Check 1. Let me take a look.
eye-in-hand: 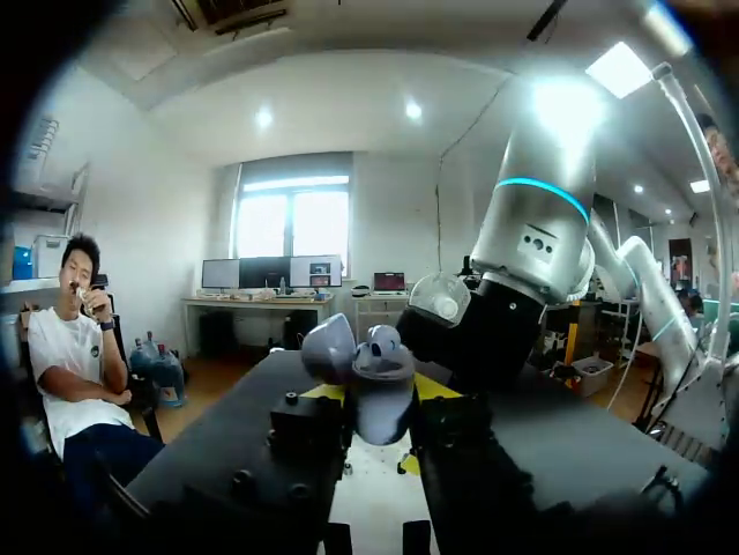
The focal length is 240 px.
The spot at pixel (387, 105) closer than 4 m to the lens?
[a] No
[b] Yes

b

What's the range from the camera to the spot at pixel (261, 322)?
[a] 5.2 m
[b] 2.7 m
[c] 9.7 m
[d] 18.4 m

b

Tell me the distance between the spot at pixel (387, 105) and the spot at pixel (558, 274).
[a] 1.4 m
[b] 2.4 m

b

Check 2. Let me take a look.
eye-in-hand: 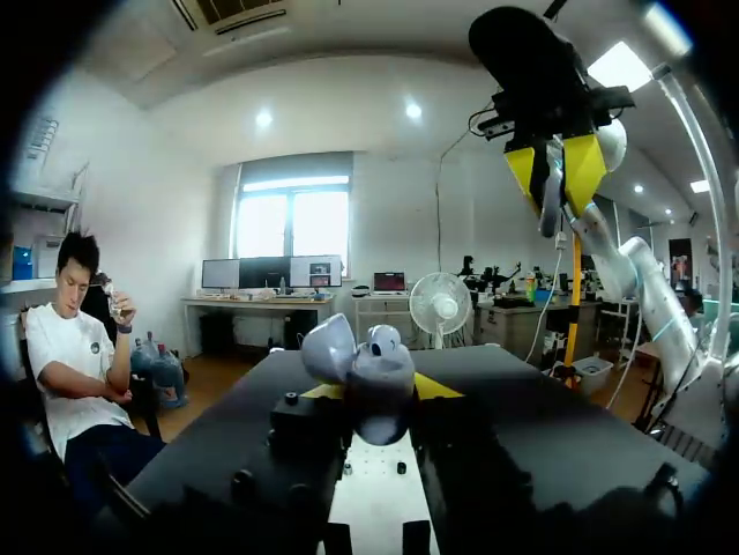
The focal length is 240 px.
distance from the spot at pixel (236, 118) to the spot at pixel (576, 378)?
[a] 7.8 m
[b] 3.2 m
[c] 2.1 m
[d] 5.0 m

b

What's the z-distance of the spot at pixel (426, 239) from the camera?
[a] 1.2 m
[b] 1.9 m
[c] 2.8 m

c

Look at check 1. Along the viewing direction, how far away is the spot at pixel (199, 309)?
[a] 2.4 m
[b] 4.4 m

a

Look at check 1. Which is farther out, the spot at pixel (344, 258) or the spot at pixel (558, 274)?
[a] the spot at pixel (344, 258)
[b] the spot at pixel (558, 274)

a

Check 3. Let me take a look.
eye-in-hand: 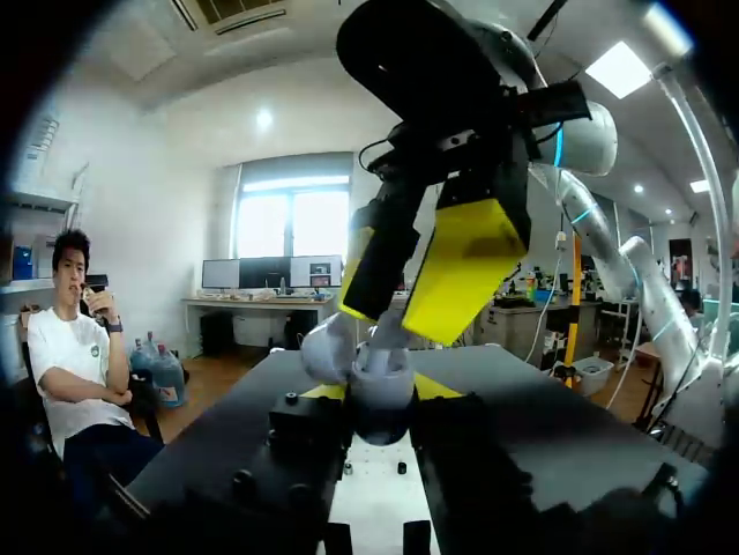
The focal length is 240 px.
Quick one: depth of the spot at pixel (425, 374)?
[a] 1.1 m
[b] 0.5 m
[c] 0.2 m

b

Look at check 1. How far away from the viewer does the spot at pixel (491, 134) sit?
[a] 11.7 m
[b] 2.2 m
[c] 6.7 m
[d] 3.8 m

b

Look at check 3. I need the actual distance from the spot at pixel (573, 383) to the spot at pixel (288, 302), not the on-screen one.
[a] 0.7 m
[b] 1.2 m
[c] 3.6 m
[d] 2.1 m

d

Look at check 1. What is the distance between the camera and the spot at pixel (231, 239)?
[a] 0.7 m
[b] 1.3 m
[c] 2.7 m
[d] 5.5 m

c

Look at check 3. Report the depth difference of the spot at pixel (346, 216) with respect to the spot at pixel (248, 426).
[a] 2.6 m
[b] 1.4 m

a

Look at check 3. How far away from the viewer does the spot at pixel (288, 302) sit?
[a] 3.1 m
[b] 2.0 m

b

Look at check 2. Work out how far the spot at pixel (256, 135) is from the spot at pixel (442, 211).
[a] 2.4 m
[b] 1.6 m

a

